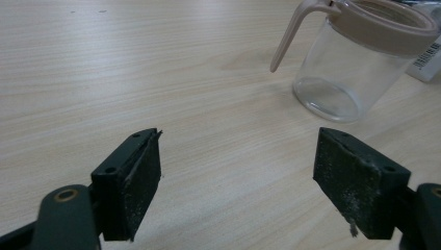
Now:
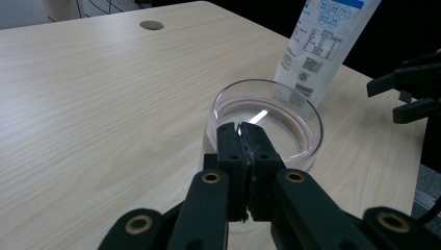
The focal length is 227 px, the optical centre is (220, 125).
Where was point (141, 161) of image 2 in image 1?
[254, 69]
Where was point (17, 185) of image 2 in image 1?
[166, 53]
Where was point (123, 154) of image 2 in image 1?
[240, 60]
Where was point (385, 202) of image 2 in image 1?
out of view
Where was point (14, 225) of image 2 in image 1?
[165, 72]
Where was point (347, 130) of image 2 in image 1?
out of view
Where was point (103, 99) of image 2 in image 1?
[226, 25]
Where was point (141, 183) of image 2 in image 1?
[253, 81]
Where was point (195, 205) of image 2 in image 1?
on the gripper
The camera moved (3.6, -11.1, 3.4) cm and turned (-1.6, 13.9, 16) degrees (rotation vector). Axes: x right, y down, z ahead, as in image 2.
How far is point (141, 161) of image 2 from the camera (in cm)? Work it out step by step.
Same point in image 1: (254, 69)
Lens distortion: small
With the camera's turn undone = (254, 69) rotated by (1.6, -13.9, -16) degrees = (182, 63)
Parallax in y = 63 − 161 = -98 px
Pixels from centre = 63 − 125 = -62 px
Depth = (focal length × move down − pixels from centre × move ahead) / parallax = (227 × (-11.1) − (-62) × 3.4) / (-98) = (-2519.7 − (-210.8)) / (-98) = -2308.9 / (-98) = 23.6 cm
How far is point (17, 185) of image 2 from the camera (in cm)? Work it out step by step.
Same point in image 1: (166, 53)
Lens distortion: small
With the camera's turn undone = (166, 53) rotated by (1.6, -13.9, -16) degrees = (81, 66)
Parallax in y = 66 − 185 = -119 px
Pixels from centre = 66 − 125 = -59 px
Depth = (focal length × move down − pixels from centre × move ahead) / parallax = (227 × (-11.1) − (-59) × 3.4) / (-119) = (-2519.7 − (-200.6)) / (-119) = -2319.1 / (-119) = 19.5 cm
